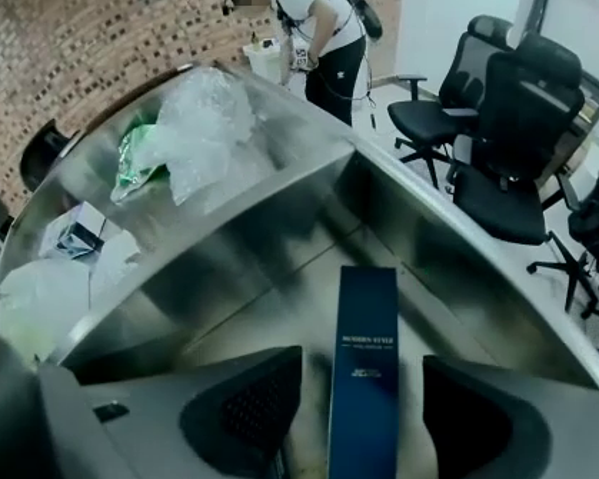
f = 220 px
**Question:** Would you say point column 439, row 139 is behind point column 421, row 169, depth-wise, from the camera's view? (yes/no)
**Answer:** No.

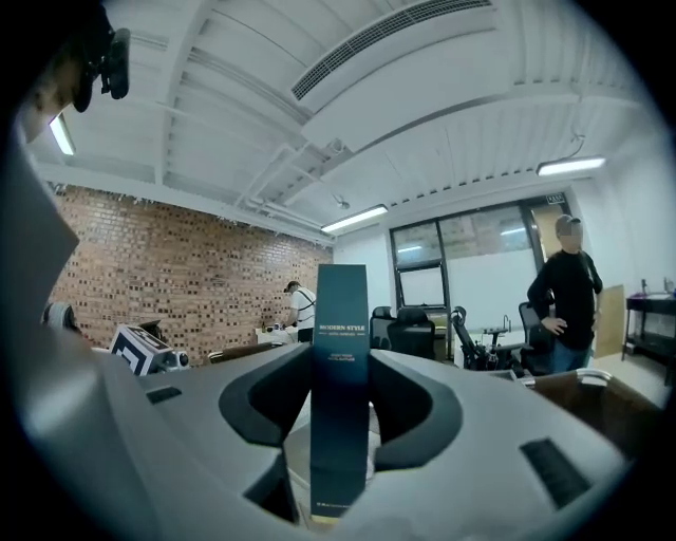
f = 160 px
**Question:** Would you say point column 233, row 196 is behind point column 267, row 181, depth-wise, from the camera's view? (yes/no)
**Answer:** Yes.

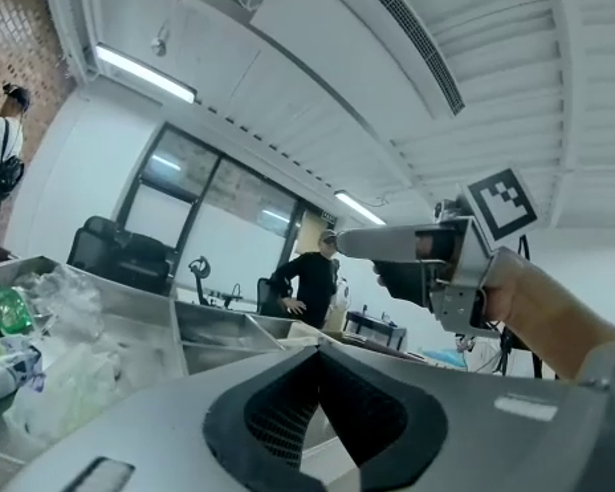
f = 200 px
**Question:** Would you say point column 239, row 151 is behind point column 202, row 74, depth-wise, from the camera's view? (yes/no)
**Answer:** Yes.

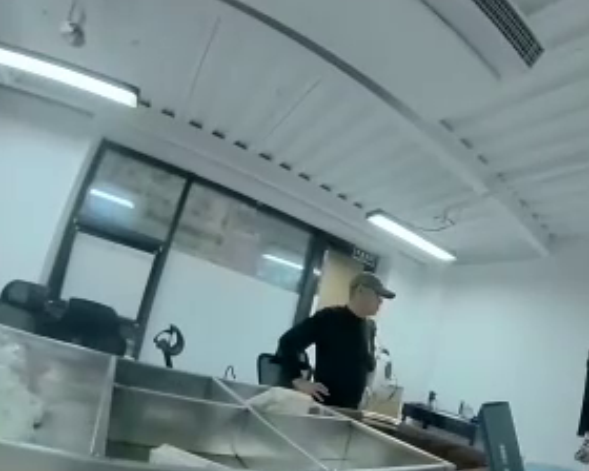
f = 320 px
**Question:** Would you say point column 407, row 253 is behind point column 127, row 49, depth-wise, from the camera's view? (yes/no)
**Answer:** Yes.

